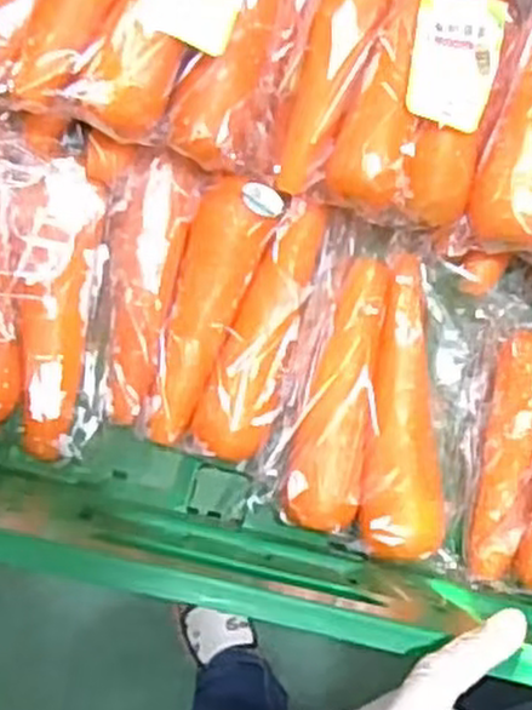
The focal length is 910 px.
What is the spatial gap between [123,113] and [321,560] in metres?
0.269

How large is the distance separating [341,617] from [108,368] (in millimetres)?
234

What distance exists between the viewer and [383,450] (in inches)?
21.10

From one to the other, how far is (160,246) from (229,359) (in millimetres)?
78

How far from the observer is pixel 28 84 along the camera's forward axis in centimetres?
46.5

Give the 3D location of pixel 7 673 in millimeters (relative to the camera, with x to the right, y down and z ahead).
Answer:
(-312, 385, 1131)

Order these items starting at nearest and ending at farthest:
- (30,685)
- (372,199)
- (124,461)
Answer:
(372,199) < (124,461) < (30,685)

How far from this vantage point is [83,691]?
112.2 centimetres

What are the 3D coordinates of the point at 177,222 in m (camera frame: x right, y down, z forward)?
(-0.052, -0.078, 0.532)

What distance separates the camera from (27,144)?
51.1 centimetres

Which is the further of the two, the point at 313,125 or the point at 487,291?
the point at 487,291

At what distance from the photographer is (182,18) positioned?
470mm

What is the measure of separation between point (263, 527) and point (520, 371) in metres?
0.185

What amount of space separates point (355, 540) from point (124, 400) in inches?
6.49

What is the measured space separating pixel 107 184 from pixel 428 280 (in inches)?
8.25

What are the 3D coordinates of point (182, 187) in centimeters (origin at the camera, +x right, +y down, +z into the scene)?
(-4.9, -9.8, 52.7)

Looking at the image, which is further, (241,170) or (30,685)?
(30,685)

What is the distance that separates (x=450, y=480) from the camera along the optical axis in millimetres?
567

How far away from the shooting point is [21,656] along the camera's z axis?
1128 mm

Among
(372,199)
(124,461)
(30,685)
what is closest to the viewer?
(372,199)

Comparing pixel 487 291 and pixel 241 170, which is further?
pixel 487 291

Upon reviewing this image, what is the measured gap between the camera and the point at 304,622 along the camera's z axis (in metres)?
0.370

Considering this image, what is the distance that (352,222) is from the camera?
0.542 metres
